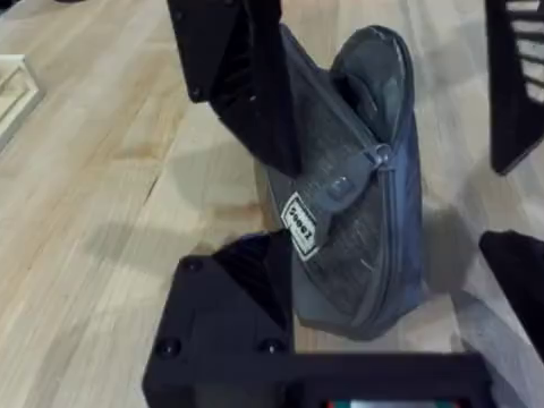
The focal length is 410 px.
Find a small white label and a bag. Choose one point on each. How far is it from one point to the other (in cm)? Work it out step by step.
Small white label: pixel (298, 219), depth ≈ 22.6 cm
Bag: pixel (346, 207), depth ≈ 19.9 cm
Difference across the image ≈ 2.3 cm
Depth difference = 22.6 − 19.9 = 2.7 cm
Total distance = √(difference across the image² + depth difference²) = √(2.3² + 2.7²) = 3.5 cm
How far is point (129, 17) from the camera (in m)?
0.537
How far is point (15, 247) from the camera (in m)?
0.287
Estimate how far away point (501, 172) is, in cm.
16.7
